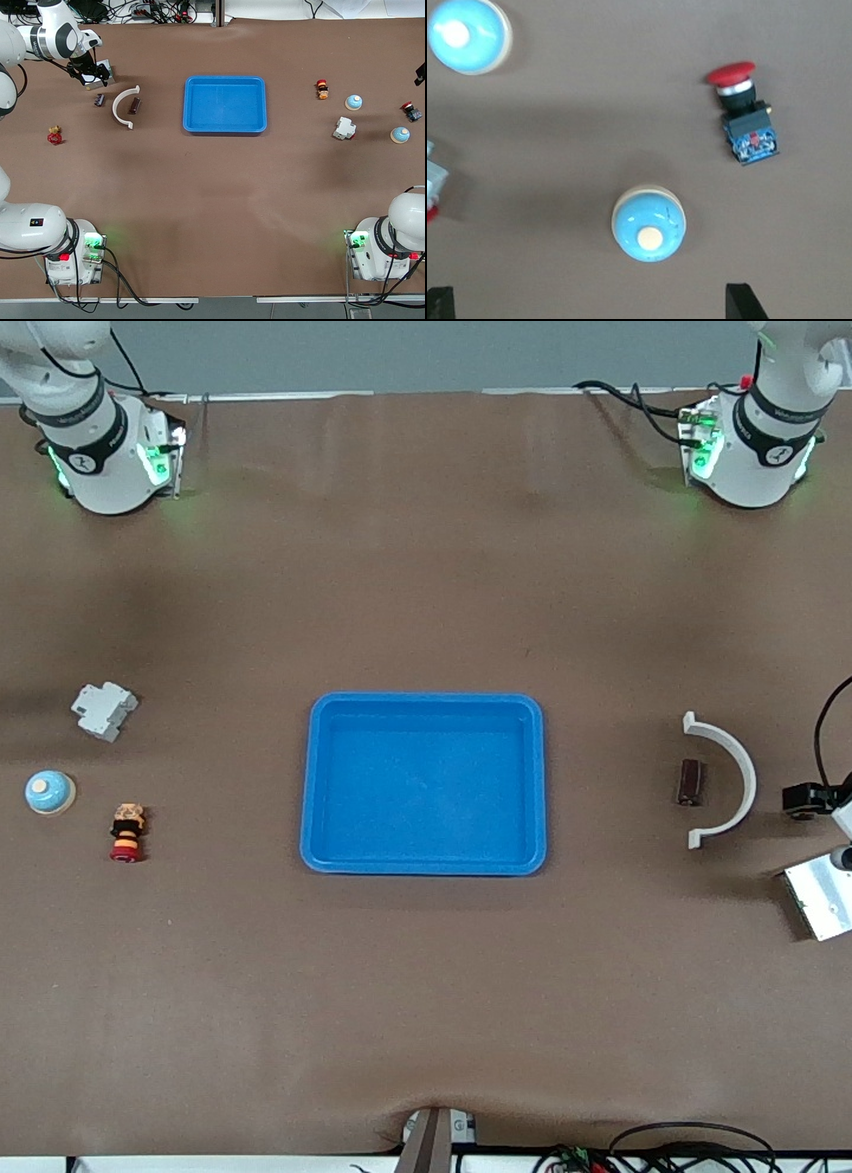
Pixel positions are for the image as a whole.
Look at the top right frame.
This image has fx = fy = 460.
(1) Are the gripper and the blue bell @ (x=650, y=224) aligned to within 0.027 m?
Solution: Nope.
(2) What's the camera's distance to the blue bell @ (x=650, y=224)? Give it in meters. No need to be exact. Just the number.
Solution: 0.37
